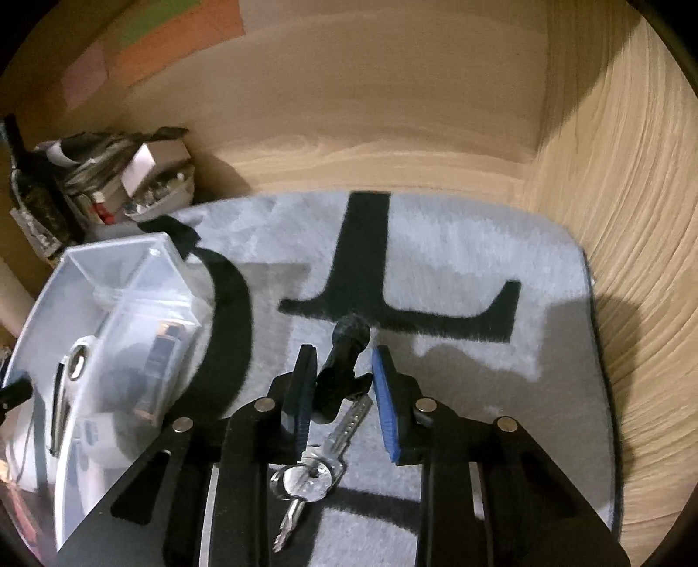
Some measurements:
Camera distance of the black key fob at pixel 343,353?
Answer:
0.12 m
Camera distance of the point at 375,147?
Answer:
0.27 m
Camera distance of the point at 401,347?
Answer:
0.16 m
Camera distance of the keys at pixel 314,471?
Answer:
0.12 m
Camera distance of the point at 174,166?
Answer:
0.27 m
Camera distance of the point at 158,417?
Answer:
0.13 m
